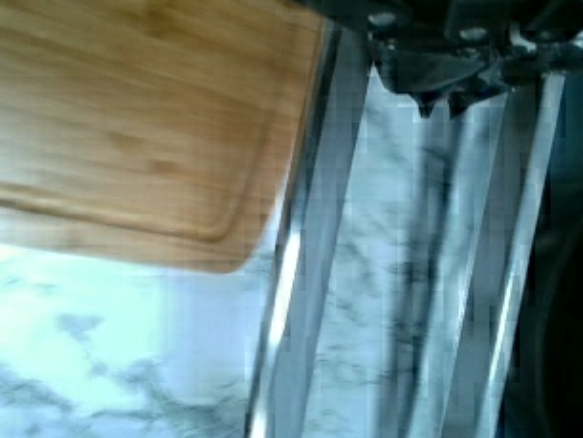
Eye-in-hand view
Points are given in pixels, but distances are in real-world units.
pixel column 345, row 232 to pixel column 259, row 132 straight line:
80 mm.
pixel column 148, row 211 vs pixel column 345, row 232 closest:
Pixel column 148, row 211.
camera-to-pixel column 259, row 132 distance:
282 mm.
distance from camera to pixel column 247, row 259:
285 mm.
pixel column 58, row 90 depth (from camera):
245 mm.
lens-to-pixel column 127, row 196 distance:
261 mm.
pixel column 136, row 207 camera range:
263 mm.
